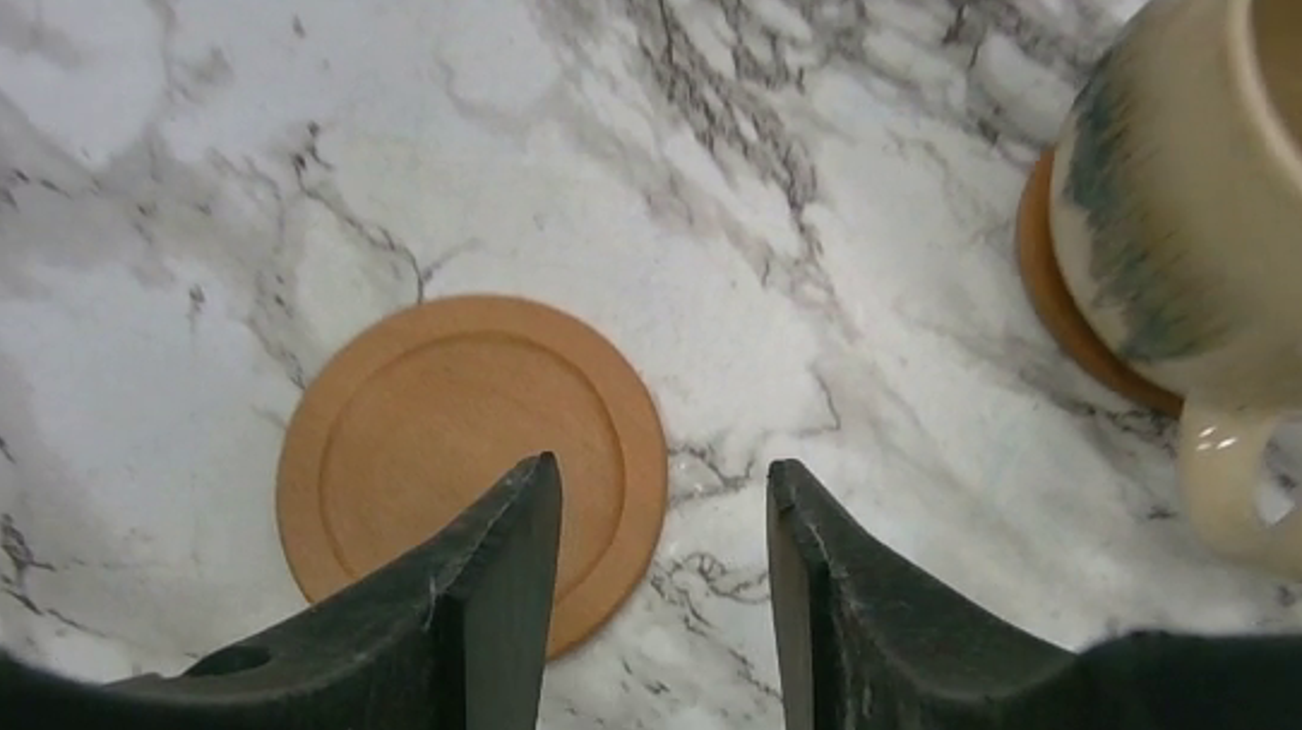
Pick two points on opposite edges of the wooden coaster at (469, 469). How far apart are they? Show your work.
Real span ~ 9.0 cm
Edge pixels: (291, 420), (665, 509)
Apparent span = sqrt((665 - 291)**2 + (509 - 420)**2) = 384 px
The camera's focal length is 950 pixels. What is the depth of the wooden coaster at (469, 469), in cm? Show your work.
Distance from the camera = focal length * real span / apparent span = 950 * 9.0 / 384 = 22.3 cm
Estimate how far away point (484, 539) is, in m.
0.114
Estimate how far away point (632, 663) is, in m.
0.214
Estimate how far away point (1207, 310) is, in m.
0.179
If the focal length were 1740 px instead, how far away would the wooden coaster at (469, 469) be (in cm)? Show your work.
Distance from the camera = focal length * real span / apparent span = 1740 * 9.0 / 384 = 40.8 cm
